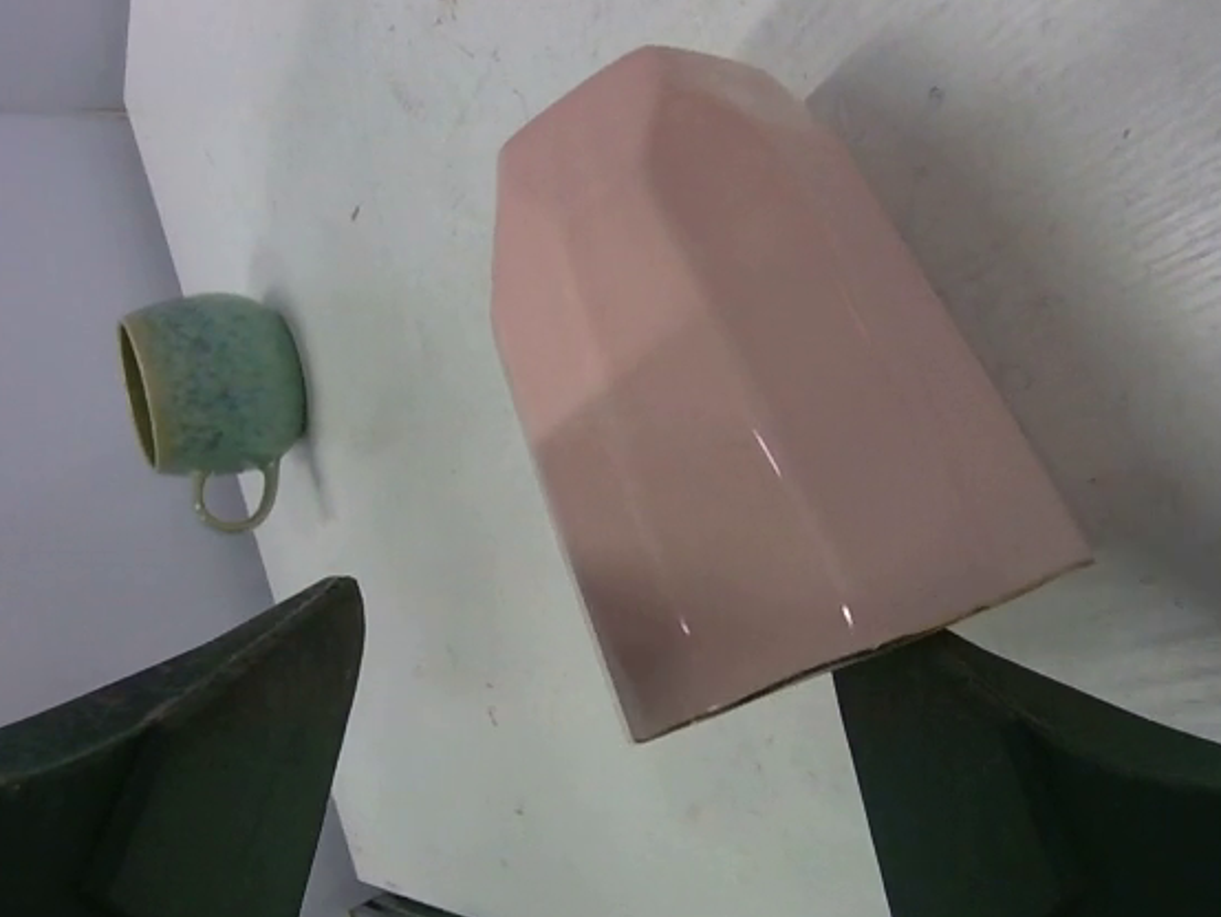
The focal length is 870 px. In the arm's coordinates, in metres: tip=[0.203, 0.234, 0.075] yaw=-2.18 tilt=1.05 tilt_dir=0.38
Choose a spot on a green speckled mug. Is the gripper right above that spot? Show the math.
Green speckled mug: pixel (212, 386)
Where the gripper would land: (878, 508)
Gap right in the picture ~ -0.397 m
Gap up in the picture ~ -0.049 m (measured parallel to the ground, though from here the point appears above the landing spot)
Picture right, in the arm's axes = (cos(yaw), sin(yaw)) = (cos(-2.18), sin(-2.18)) = (-0.572, -0.820)
Picture up, in the arm's axes = (-sin(yaw), cos(yaw)) = (0.820, -0.572)
Move = gap right * picture right + gap up * picture up = -0.397 * (-0.572, -0.820) + (-0.049) * (0.820, -0.572) = (0.187, 0.354) m
New position = tip + move = (0.203, 0.234) + (0.187, 0.354) = (0.390, 0.588) m
Length of the move = sqrt(0.187**2 + 0.354**2) = 0.400 m
Lined up (within 0.02 m)? 0.400 >= 0.02, so no
